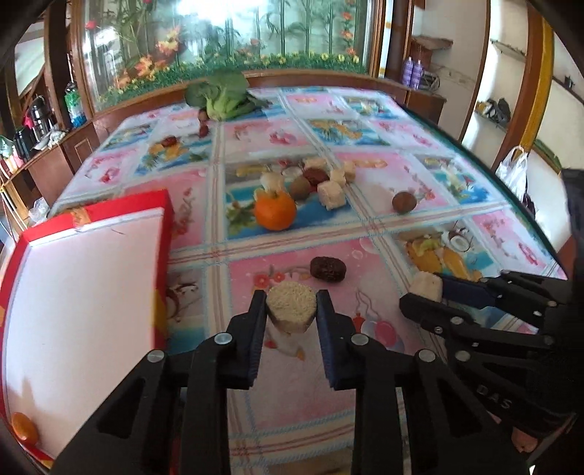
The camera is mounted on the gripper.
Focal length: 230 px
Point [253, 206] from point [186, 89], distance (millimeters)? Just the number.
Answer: 323
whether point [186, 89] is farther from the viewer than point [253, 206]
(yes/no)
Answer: yes
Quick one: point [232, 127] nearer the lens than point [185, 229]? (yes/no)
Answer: no
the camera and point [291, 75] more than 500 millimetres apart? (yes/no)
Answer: yes
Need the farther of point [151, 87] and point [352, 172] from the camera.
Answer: point [151, 87]
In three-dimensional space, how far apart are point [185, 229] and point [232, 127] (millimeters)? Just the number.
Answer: 246
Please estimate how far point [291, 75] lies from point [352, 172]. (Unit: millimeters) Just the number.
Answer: 1154
